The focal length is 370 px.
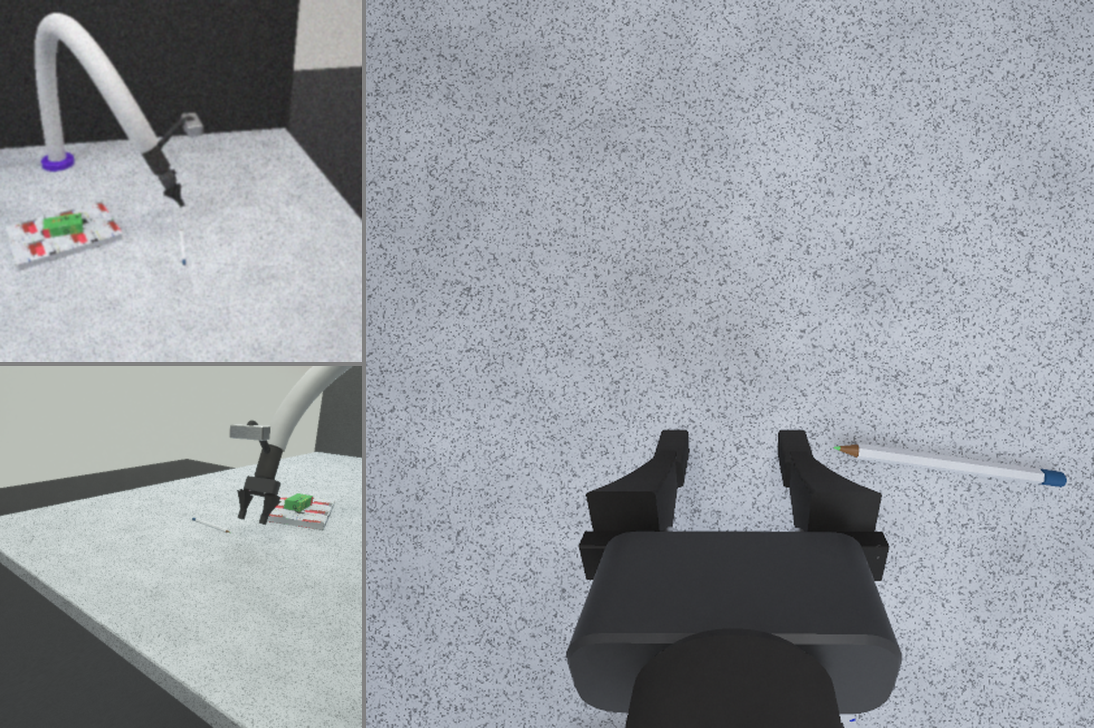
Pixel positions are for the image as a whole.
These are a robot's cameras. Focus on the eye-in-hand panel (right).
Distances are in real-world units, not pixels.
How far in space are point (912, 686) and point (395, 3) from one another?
47.4 centimetres

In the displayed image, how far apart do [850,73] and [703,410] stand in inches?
7.96

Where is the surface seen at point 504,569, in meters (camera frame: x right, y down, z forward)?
(-0.123, 0.112, 0.202)

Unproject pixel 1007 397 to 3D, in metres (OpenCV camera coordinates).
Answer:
(0.148, 0.018, 0.198)

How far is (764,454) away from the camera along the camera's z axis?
0.200m

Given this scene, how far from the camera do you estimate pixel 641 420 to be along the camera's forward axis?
20.2 cm

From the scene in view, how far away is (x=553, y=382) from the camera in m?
0.204

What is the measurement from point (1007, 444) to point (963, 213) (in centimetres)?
12.7

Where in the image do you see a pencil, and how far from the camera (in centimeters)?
(955,464), 19.0 centimeters

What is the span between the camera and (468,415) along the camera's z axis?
0.205 meters

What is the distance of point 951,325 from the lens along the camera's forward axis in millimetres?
200

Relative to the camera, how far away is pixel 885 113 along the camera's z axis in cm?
20.3

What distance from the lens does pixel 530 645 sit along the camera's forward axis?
20.1 centimetres

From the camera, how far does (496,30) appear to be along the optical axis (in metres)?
0.210

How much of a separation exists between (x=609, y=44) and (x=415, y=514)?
0.931 ft
